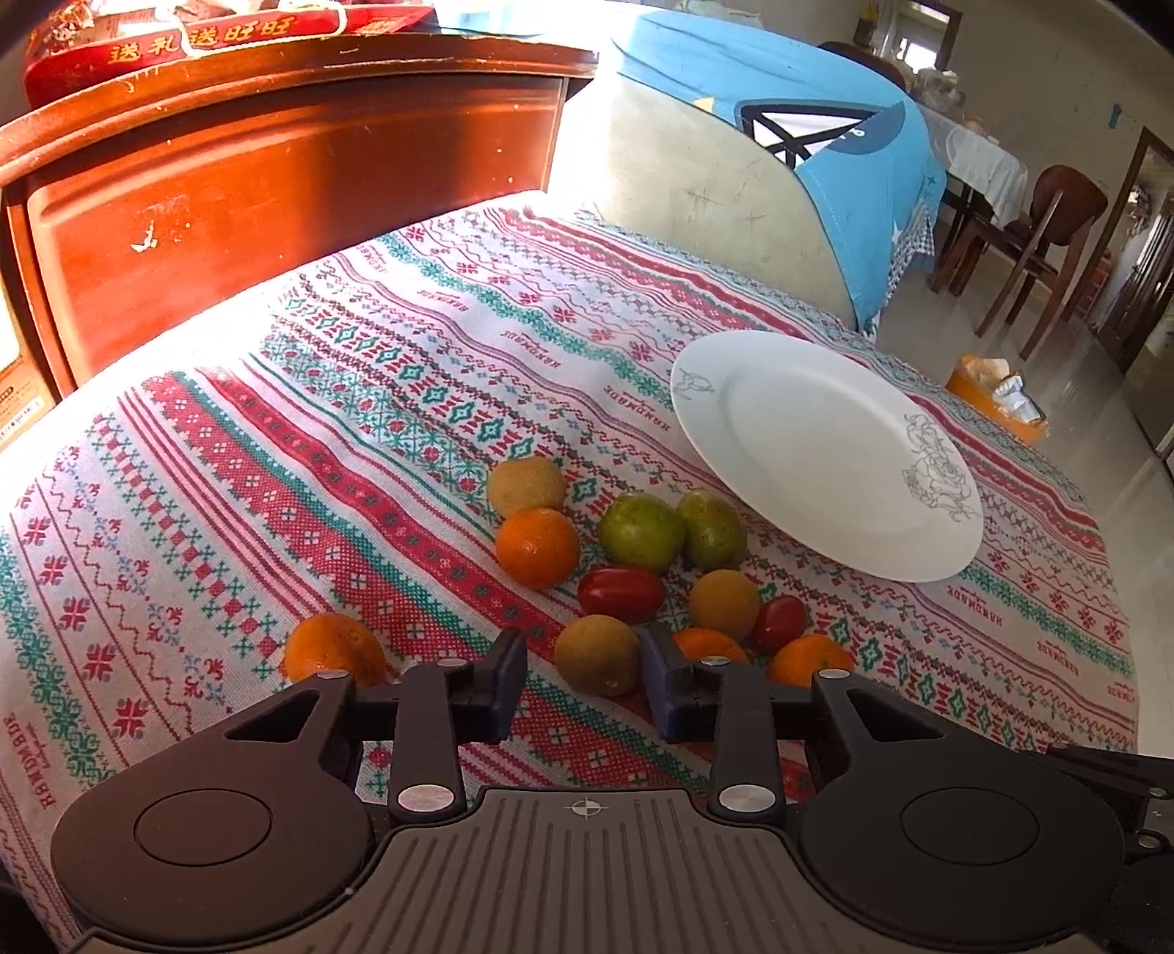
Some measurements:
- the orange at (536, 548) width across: 1 in
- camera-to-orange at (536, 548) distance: 7 in
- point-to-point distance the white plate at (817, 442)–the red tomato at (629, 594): 7 in
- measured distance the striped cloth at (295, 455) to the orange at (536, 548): 5 in
